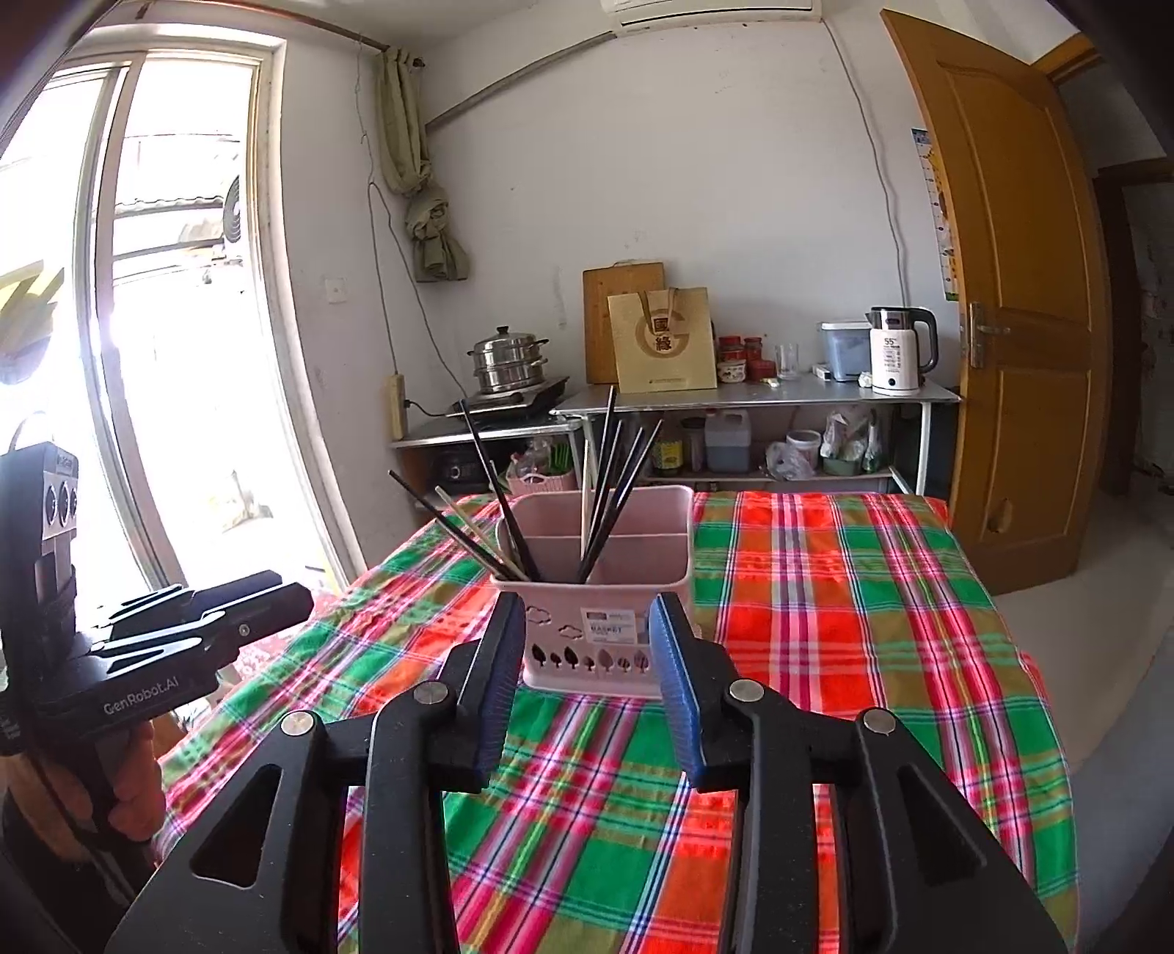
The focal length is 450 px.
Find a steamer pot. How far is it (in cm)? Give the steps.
Position in the image: (509, 360)
Edge pixels: (474, 366), (541, 350)
Size in pixels = √((541 - 474)² + (366 - 350)²) = 69 px
Actual size ≈ 24.0 cm
Distance = focal length · actual size / size in pixels = 450 · 24.0 / 69 = 156.5 cm
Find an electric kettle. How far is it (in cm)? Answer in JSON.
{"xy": [899, 348], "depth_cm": 92.7}
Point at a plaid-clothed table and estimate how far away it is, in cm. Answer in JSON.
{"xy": [843, 587], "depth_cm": 39.9}
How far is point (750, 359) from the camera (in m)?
1.43
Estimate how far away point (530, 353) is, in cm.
148.3
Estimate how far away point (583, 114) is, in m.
1.30
